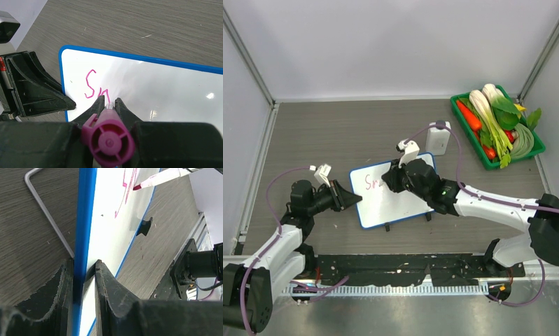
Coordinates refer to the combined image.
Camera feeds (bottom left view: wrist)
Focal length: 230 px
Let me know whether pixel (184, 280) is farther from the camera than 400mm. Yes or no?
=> Yes
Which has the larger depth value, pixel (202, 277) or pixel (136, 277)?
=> pixel (202, 277)
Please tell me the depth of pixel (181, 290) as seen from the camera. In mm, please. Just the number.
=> 535
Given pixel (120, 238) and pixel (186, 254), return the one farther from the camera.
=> pixel (186, 254)
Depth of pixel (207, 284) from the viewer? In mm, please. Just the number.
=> 633
